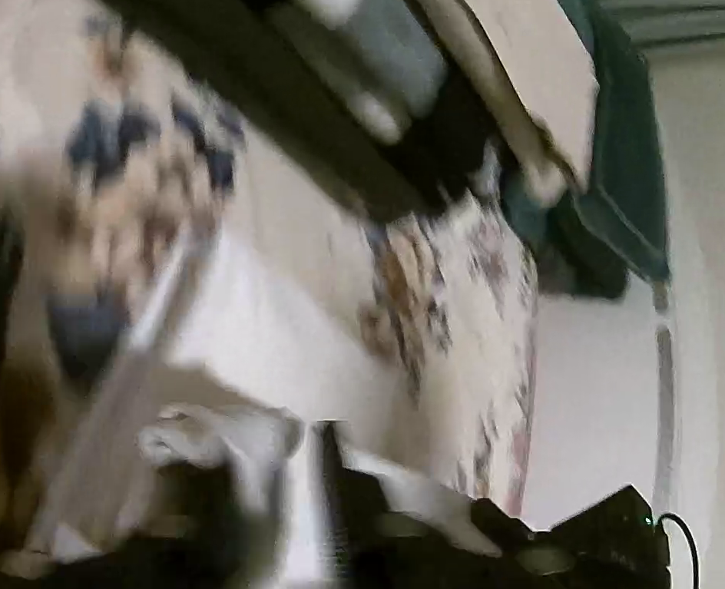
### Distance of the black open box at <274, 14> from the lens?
Roughly 206 mm

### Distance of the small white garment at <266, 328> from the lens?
Roughly 271 mm

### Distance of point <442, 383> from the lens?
Roughly 503 mm

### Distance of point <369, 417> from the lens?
Roughly 366 mm

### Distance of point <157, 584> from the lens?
Roughly 59 mm

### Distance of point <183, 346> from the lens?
Roughly 217 mm

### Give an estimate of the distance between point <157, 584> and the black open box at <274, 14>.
Roughly 240 mm

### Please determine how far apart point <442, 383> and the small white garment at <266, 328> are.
Roughly 285 mm

